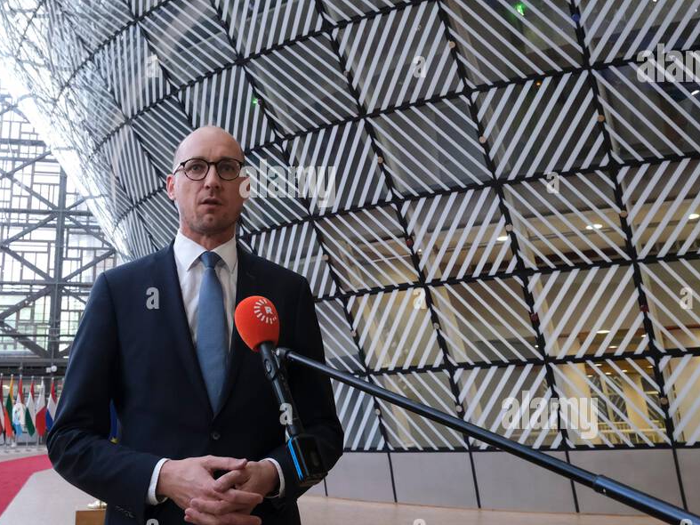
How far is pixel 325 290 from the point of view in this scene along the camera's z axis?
16.5m

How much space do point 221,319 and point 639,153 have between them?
12398 millimetres

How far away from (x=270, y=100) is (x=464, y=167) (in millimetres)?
4124

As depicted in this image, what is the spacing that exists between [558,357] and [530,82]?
4889mm

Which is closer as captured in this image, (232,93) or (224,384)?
(224,384)

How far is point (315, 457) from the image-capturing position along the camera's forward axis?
1.78m

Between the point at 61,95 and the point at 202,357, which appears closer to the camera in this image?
the point at 202,357

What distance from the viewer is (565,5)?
13.2 metres

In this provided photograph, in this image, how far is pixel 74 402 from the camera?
2261 millimetres

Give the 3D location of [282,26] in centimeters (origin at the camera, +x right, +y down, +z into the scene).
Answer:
(-131, -457, 1480)

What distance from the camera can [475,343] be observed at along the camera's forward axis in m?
15.1

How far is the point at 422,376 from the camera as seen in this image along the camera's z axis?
51.2 feet

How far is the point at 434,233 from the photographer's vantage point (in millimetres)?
15029

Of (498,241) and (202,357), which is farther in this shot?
(498,241)

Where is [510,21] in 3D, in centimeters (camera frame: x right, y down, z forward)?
(278, -421, 1369)

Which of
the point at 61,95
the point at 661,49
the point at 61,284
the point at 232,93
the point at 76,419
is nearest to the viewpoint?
the point at 76,419

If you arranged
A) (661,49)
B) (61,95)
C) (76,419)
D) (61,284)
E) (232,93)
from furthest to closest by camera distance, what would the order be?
(61,284) → (61,95) → (232,93) → (661,49) → (76,419)

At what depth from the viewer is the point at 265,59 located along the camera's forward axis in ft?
50.0

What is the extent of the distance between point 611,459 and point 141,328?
1280 centimetres

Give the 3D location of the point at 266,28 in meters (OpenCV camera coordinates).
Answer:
(-1.63, -4.58, 14.93)

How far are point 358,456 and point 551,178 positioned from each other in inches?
274

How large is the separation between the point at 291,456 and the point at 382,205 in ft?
44.8

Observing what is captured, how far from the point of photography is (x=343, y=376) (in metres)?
1.95
